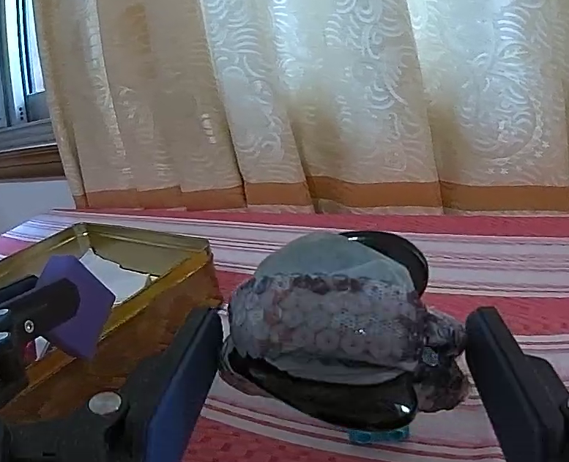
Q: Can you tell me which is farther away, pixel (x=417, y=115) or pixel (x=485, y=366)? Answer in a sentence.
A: Pixel (x=417, y=115) is the farther one.
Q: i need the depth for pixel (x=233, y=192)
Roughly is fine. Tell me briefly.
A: Around 59 cm.
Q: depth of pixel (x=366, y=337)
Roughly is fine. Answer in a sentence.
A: It's roughly 9 cm from the lens.
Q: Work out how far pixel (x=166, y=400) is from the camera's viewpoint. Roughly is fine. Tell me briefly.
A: Approximately 8 cm.
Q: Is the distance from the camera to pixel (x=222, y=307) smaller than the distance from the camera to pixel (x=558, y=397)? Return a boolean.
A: False
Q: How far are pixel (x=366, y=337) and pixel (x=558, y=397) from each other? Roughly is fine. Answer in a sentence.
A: It comes to 4 cm.
